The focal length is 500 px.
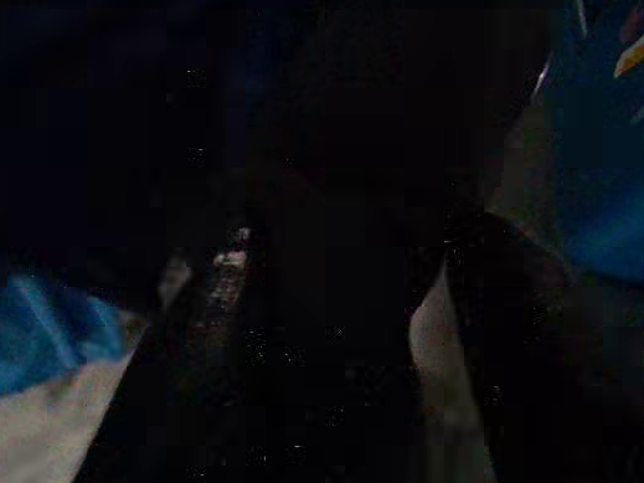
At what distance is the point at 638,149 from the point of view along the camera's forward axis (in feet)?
1.326

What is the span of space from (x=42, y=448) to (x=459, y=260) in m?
0.757

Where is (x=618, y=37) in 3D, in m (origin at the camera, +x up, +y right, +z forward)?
(0.193, 0.281, 0.466)

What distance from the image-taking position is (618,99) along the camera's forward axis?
44.7 centimetres

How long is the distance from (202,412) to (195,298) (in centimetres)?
1.6

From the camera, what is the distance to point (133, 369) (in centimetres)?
6.6

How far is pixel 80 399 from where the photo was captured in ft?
2.344

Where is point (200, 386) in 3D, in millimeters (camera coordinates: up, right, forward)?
(-18, -15, 62)

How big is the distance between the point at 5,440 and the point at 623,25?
86.4cm

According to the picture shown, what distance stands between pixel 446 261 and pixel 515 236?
0.014m

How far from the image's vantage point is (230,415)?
0.204 ft

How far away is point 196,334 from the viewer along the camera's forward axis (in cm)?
6.7

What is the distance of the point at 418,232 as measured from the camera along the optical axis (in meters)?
0.097

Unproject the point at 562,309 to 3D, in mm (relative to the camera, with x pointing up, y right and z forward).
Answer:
(-9, 32, 67)

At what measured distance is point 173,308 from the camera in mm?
70

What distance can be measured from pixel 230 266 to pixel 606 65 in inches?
20.74

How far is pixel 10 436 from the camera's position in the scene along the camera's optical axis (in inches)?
26.66
